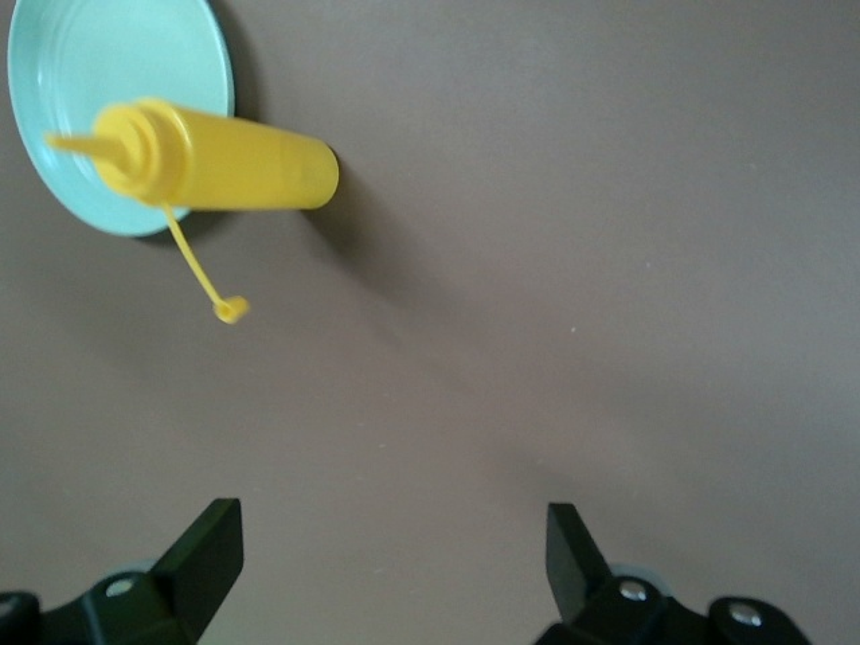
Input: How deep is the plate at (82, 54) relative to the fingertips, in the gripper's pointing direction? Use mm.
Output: 253
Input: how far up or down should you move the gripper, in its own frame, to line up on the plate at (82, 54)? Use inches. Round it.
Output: up: 9
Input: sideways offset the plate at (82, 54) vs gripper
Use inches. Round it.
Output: left: 10
